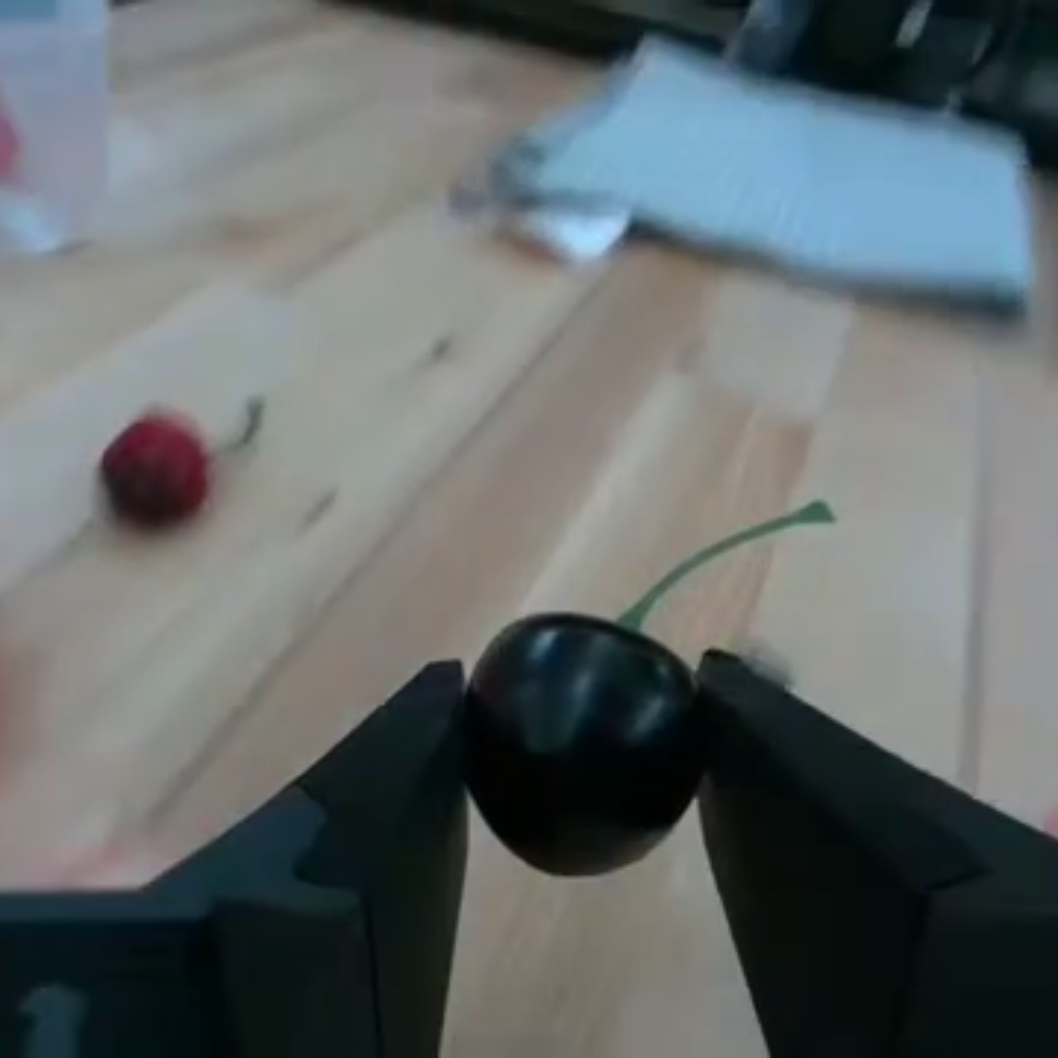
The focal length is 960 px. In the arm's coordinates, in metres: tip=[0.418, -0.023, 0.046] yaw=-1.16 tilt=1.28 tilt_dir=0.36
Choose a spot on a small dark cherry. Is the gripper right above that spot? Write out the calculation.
Small dark cherry: at (574, 792)
Where the gripper would land: (577, 705)
Offset right in the image ≈ -0.003 m
Offset up in the image ≈ -0.018 m
Image right, in the arm's axes = (cos(yaw), sin(yaw)) = (cos(-1.16), sin(-1.16)) = (0.399, -0.917)
Image up, in the arm's axes = (-sin(yaw), cos(yaw)) = (0.917, 0.399)
Move = offset right × image right + offset up × image up = -0.003 × (0.399, -0.917) + (-0.018) × (0.917, 0.399) = (-0.018, -0.004) m
Goal = tip + move = (0.418, -0.023) + (-0.018, -0.004) = (0.400, -0.027) m
Length of the move = √((-0.018)² + (-0.004)²) = 0.018 m
Lined up (within 0.02 m)? 0.018 < 0.02, so yes
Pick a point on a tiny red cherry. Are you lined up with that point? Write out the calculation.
Tiny red cherry: at (154, 468)
Where the gripper would land: (577, 705)
Offset right in the image ≈ -0.074 m
Offset up in the image ≈ 0.086 m
Image right, in the arm's axes = (cos(yaw), sin(yaw)) = (cos(-1.16), sin(-1.16)) = (0.399, -0.917)
Image up, in the arm's axes = (-sin(yaw), cos(yaw)) = (0.917, 0.399)
Move = offset right × image right + offset up × image up = -0.074 × (0.399, -0.917) + 0.086 × (0.917, 0.399) = (0.049, 0.102) m
Goal = tip + move = (0.418, -0.023) + (0.049, 0.102) = (0.467, 0.079) m
Length of the move = √(0.049² + 0.102²) = 0.113 m
Lined up (within 0.02 m)? 0.113 ≥ 0.02, so no
